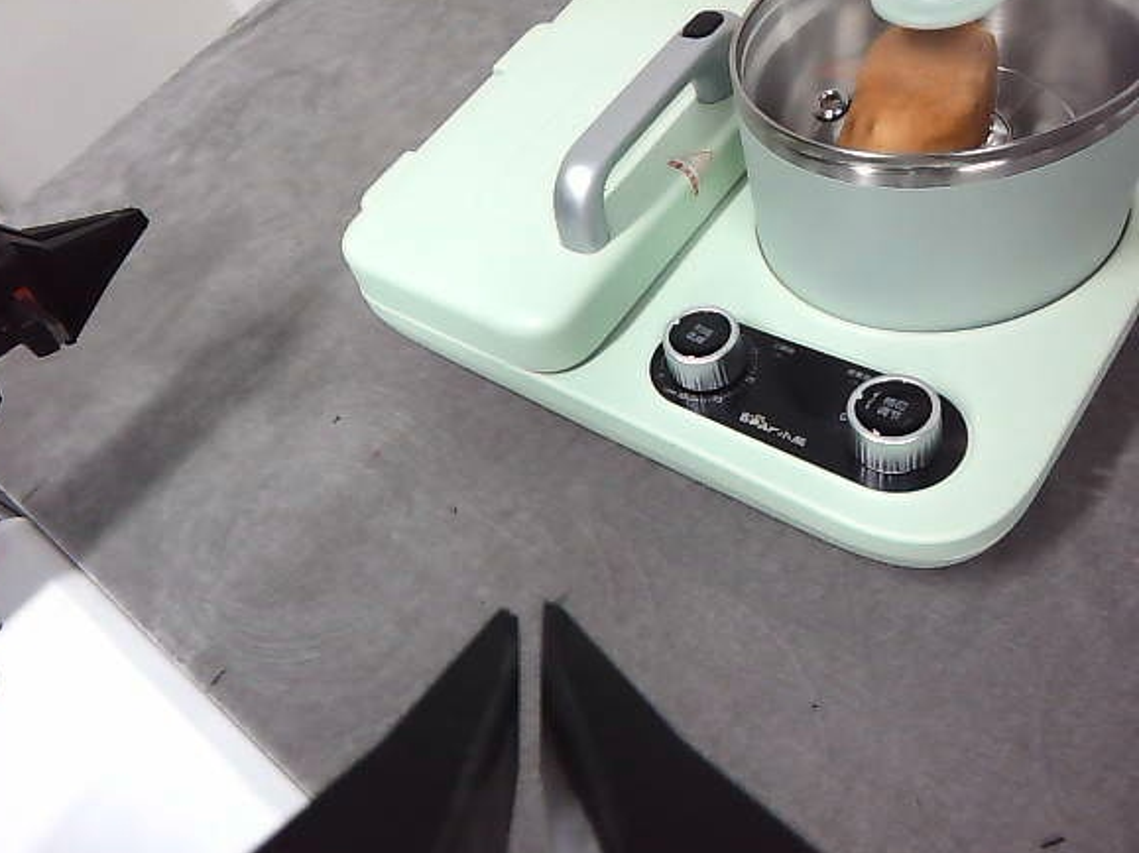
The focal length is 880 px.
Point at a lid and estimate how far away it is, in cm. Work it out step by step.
Position in the image: (455, 246)
Edge pixels: (425, 325), (734, 16)
Apparent size = sqrt((734 - 425)^2 + (325 - 16)^2) = 437 px
Actual size ≈ 20.7 cm
Distance = focal length * actual size / apparent size = 880 * 20.7 / 437 = 41.7 cm
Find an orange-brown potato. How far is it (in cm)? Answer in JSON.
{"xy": [927, 83], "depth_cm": 33.6}
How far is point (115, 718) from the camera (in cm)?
44.8
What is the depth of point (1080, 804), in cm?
30.6
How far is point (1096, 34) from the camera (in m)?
0.332
